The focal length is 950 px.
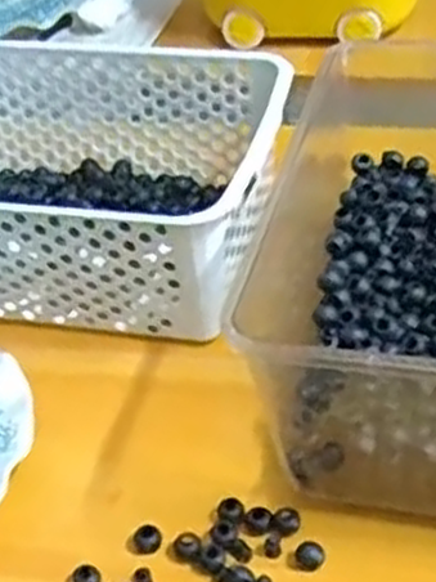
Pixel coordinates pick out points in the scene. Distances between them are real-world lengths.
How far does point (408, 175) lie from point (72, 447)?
290 millimetres

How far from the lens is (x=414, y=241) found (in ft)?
2.034

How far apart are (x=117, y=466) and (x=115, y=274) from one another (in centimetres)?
12.2

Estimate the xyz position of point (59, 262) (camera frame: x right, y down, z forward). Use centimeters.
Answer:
(-10.1, -1.8, 61.6)

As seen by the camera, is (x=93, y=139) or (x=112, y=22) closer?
(x=93, y=139)

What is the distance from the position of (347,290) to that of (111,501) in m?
0.191

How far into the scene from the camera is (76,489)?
557 mm

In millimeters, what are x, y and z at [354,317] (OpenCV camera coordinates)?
(82, 16, 573)

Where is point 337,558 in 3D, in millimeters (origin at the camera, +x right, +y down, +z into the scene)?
(64, 144, 502)

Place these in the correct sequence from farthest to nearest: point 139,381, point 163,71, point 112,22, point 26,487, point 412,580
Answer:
point 112,22 > point 163,71 > point 139,381 > point 26,487 > point 412,580

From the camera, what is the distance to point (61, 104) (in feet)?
2.532

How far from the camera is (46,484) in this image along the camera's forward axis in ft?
1.836

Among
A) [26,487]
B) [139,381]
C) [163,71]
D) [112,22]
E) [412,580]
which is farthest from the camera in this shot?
[112,22]

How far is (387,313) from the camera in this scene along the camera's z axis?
577 mm

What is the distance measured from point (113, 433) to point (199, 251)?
0.125 metres

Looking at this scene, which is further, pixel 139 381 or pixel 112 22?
pixel 112 22

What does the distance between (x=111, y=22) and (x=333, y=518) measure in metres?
0.657

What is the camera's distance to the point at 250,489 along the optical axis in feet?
1.784

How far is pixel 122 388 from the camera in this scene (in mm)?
621

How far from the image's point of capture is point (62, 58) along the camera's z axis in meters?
0.753

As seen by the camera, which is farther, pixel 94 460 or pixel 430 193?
pixel 430 193

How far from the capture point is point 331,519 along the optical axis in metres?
0.518

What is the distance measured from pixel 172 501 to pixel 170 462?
2.9cm
